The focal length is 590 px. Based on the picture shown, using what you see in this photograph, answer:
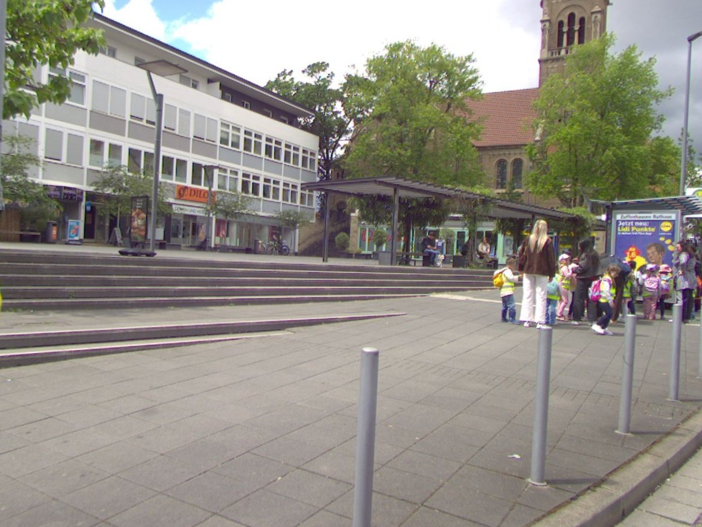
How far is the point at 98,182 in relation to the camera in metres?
33.4

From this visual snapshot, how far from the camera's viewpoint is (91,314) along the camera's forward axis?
7685 mm

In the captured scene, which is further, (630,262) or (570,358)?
(630,262)

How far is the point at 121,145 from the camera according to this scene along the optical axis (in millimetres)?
35156

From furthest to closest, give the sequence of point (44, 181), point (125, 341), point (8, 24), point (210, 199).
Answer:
point (210, 199)
point (44, 181)
point (125, 341)
point (8, 24)

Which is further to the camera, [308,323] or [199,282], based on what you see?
[199,282]

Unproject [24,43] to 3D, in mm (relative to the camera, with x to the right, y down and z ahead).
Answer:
(-995, -650, 1674)

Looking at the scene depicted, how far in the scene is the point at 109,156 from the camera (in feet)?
118

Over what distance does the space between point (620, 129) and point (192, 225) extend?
32766 mm

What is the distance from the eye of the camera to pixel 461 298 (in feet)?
47.8

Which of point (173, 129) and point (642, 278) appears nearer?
point (642, 278)

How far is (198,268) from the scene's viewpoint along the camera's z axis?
11.1 meters

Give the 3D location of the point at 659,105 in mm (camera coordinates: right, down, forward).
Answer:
(24036, -12013, 50831)

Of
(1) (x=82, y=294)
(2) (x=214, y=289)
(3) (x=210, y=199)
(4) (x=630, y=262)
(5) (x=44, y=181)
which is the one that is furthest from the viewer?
(3) (x=210, y=199)

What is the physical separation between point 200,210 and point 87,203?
10.4 meters

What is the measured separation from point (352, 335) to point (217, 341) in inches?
79.5

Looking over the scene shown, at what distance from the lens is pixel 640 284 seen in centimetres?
1267

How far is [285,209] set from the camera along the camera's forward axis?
52.0 m

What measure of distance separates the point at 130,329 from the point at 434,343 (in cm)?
409

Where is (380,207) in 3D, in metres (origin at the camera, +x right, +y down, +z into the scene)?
(1.05, -2.00, 22.62)

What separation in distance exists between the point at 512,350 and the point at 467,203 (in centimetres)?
1423

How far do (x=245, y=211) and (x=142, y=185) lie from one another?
979cm

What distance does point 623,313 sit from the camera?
1246 cm
